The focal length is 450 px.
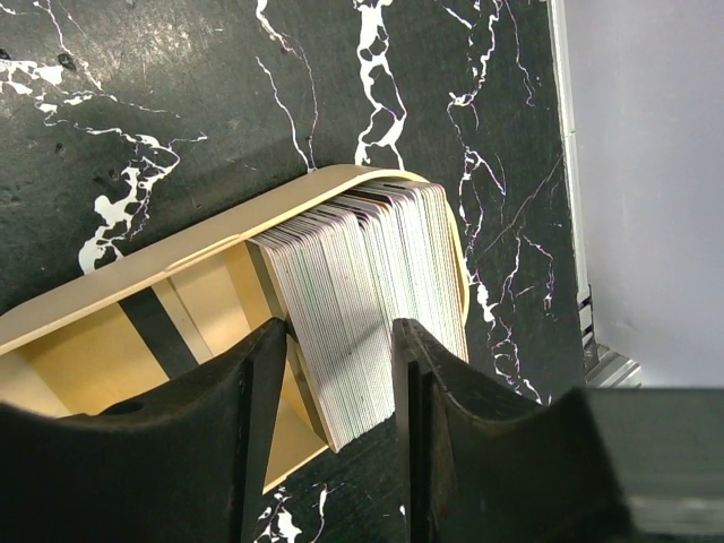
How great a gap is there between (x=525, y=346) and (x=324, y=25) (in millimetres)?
237

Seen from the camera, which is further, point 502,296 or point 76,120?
point 502,296

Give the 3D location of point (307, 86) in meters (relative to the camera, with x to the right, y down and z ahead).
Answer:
(-0.023, -0.078, 0.182)

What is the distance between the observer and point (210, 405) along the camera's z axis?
7.4cm

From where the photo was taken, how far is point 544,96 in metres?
0.248

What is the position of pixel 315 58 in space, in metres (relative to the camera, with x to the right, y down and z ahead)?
(-0.019, -0.088, 0.180)

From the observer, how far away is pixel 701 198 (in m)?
0.264

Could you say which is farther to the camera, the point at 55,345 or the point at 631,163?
the point at 631,163

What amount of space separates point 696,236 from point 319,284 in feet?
0.874

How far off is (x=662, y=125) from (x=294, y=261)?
0.248 m

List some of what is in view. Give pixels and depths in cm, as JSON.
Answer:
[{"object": "tray", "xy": [136, 289], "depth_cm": 13.1}]

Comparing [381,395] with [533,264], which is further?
[533,264]

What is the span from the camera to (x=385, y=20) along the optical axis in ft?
0.622

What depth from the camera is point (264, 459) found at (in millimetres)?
109

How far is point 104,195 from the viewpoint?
15.8 cm

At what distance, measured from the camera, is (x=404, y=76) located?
0.662 feet

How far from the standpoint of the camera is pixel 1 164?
5.56 inches

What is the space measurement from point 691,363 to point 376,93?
0.321 meters
